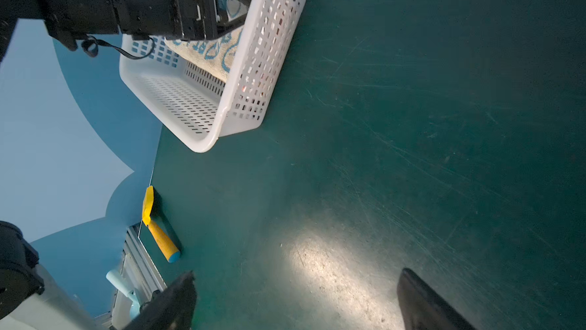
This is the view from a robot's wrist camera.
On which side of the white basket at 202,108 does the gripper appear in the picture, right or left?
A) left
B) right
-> B
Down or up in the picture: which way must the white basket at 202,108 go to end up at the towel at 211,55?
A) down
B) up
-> B
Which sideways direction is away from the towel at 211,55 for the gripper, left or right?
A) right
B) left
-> A
